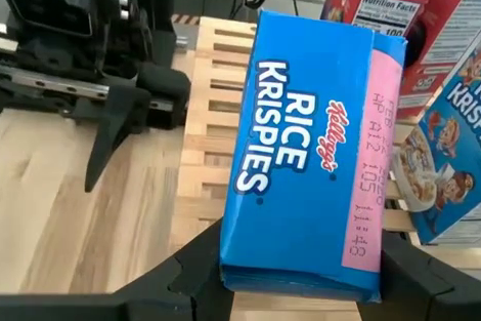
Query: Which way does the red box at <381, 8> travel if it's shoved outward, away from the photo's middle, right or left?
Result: right
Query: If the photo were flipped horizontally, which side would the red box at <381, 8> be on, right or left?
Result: left
